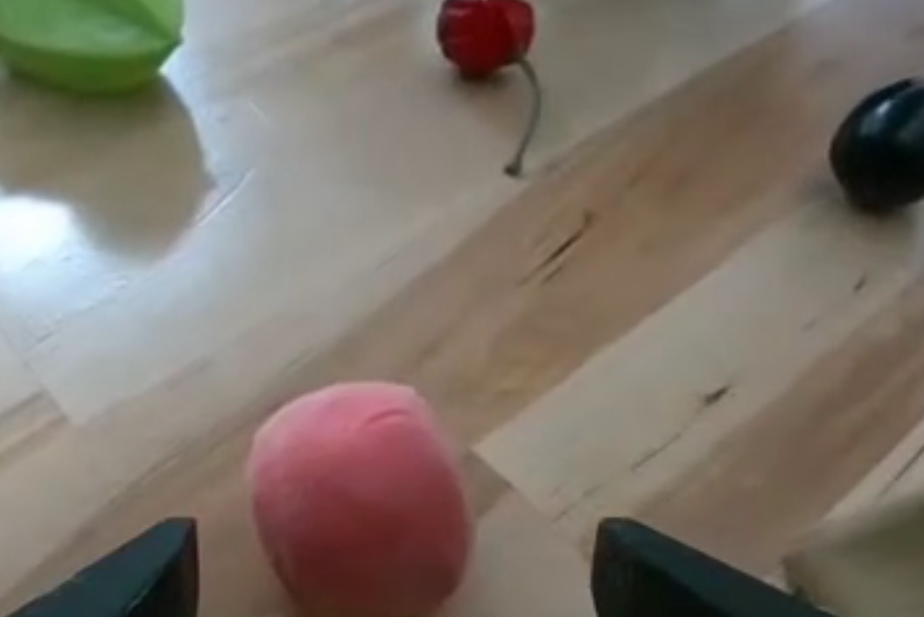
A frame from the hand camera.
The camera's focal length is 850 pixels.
> What is the current distance between the fingertips and the dark round ball located at 912,140? (in millimeters) Roughly is fine. Write numbers in words.
One hundred thirty-three millimetres
> What is the current distance between the fingertips and the stem located at 515,169? (in millimeters) Roughly is fine. Write numbers in words.
One hundred seven millimetres
> What is the current distance between the fingertips and the pink ball located at 358,494? (in millimeters) Roughly is fine. Write numbers in words.
Fourteen millimetres
